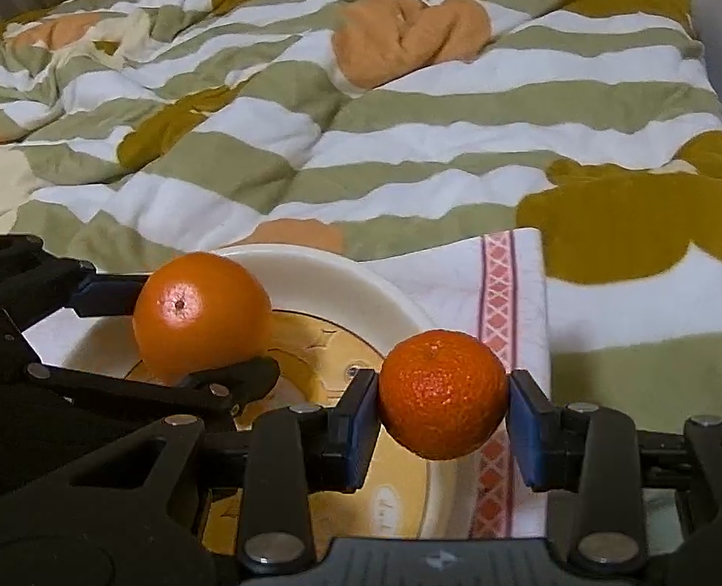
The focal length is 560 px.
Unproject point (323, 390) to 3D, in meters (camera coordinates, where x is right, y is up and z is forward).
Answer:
(-0.017, -0.042, 0.244)

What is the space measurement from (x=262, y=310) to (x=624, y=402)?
0.248 meters

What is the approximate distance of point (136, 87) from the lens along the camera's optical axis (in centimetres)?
79.3

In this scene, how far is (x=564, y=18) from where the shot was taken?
70.2cm

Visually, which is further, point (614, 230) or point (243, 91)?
point (243, 91)

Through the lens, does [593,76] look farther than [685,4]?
No

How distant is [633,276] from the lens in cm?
35.5

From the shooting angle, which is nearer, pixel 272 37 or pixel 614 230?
pixel 614 230

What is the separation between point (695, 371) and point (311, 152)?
1.595 feet

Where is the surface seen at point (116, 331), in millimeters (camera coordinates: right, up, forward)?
(-120, -20, 261)

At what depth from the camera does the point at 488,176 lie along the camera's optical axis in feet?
1.628

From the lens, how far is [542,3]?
28.58 inches

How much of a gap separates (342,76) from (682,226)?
48.0 centimetres

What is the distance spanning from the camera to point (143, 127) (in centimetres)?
71.4

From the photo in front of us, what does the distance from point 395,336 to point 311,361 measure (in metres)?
0.043

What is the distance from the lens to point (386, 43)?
70.4 cm

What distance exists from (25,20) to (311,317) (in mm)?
1351

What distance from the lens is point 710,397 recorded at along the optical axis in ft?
1.042

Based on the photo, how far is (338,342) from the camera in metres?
0.254

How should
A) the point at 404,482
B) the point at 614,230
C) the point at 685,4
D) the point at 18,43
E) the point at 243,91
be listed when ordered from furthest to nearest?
the point at 18,43, the point at 685,4, the point at 243,91, the point at 614,230, the point at 404,482

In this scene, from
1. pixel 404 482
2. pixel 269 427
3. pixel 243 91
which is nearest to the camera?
pixel 269 427

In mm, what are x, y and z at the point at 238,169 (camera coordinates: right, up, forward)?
(-135, 131, 602)

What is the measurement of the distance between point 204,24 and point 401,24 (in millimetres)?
431
